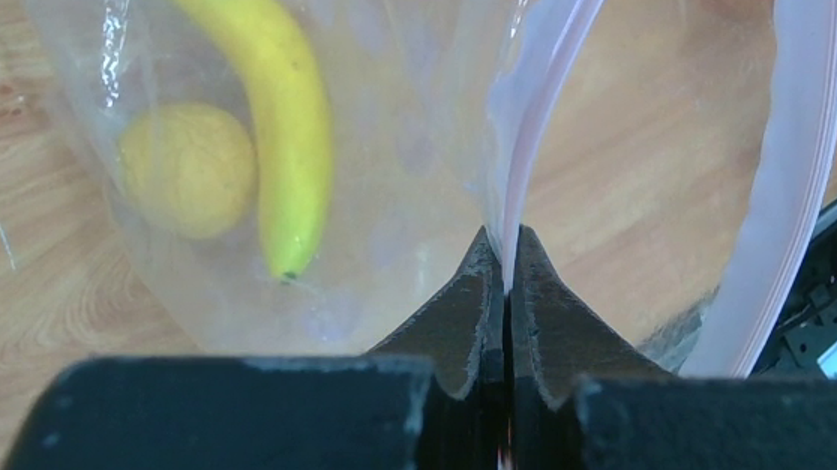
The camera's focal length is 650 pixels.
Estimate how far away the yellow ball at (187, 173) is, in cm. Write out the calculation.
Physical size ≈ 7.1 cm
Endpoints: (187, 102), (187, 238)
Size in the image = 238 - 102 = 136 px
Depth = focal length × physical size / size in the image = 650 × 7.1 / 136 = 33.9 cm
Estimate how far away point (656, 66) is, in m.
0.46
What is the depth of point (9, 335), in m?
0.29
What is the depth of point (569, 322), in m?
0.09
